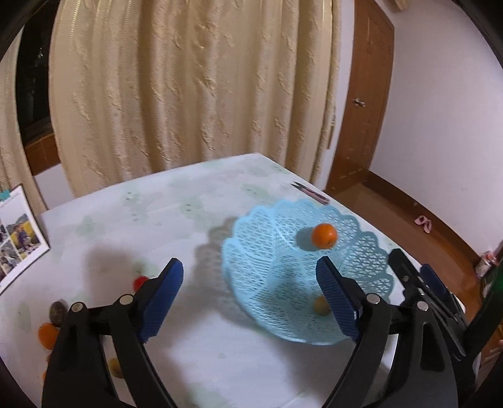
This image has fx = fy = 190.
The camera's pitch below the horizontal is 37 deg.
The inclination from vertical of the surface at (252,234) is 36 deg.
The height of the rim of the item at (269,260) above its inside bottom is 49 mm.
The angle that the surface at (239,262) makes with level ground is 54 deg.
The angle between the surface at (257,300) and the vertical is 42 deg.
